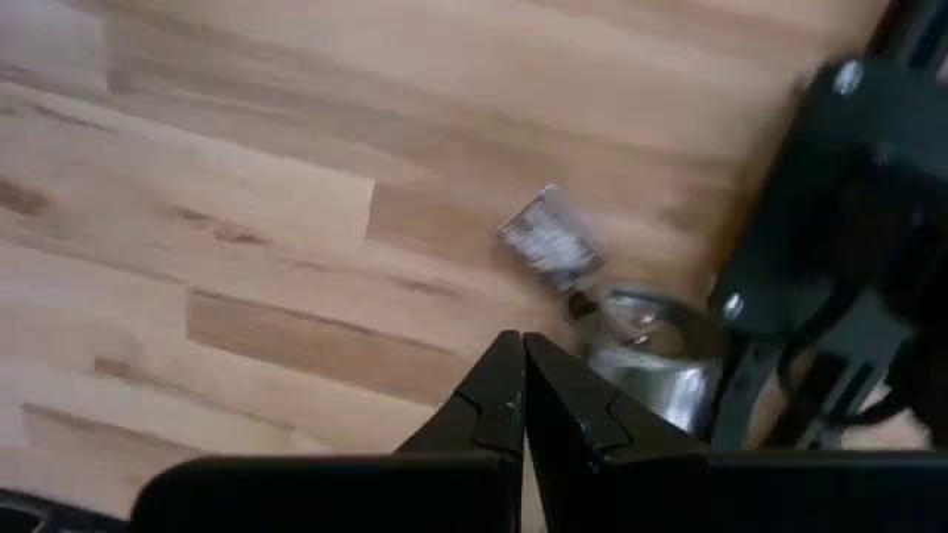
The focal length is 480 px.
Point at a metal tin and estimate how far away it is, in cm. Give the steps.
Location: (653, 348)
Edge pixels: (588, 309), (716, 386)
Apparent span = √((716 - 588)² + (386 - 309)²) = 149 px
True span ≈ 7.4 cm
Depth = focal length · true span / apparent span = 480 · 7.4 / 149 = 23.8 cm
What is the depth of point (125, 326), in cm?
29.9
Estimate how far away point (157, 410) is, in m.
0.322
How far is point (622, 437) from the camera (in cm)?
6.0
